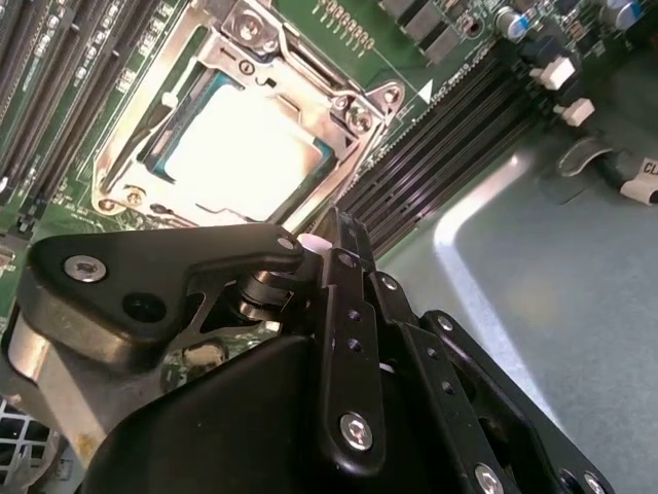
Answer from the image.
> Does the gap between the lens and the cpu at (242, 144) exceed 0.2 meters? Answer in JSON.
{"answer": false}
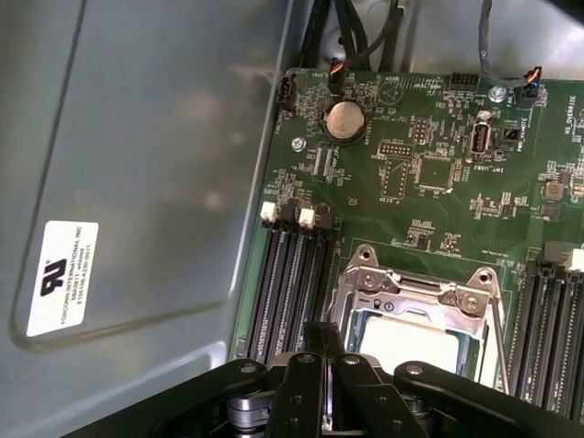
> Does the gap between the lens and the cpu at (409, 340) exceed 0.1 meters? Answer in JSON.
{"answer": true}
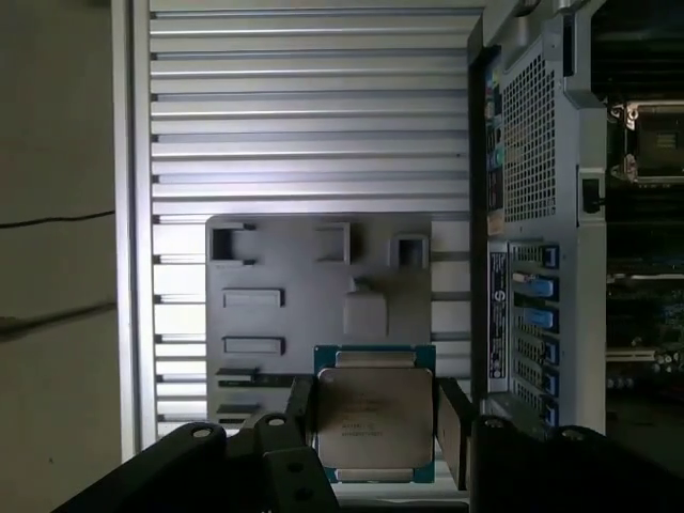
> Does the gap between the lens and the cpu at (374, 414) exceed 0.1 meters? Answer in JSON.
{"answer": true}
